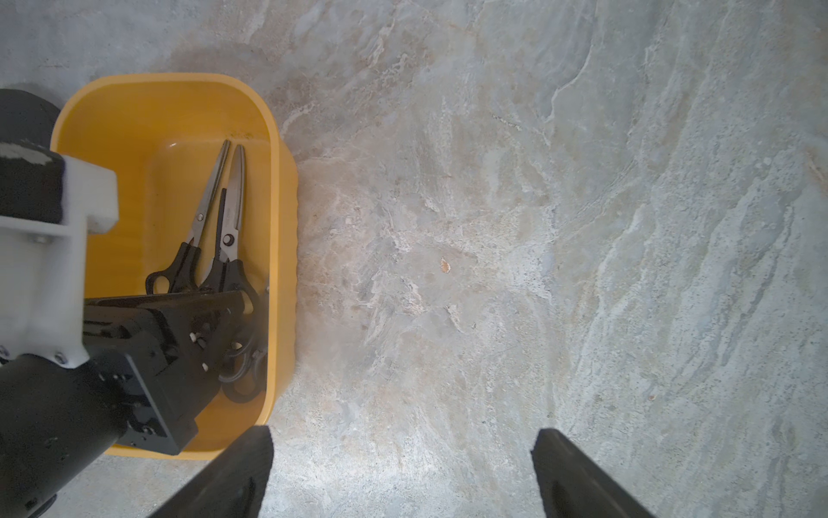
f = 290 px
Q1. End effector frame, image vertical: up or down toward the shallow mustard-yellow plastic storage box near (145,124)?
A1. Move the hand up.

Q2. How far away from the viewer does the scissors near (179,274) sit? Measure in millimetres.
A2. It's 261mm away.

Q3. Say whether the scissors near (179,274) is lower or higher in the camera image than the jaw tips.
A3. The scissors near (179,274) is higher in the camera image.

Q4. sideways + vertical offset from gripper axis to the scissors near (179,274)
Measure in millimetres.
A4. It's 201mm to the left and 28mm down in the gripper's frame.

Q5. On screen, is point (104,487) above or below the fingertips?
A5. Point (104,487) appears below the fingertips in the shot.

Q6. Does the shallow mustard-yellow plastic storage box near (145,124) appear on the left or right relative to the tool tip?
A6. Going by the photo, left.

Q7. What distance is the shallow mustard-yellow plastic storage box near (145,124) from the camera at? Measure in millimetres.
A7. Its depth is about 241mm.

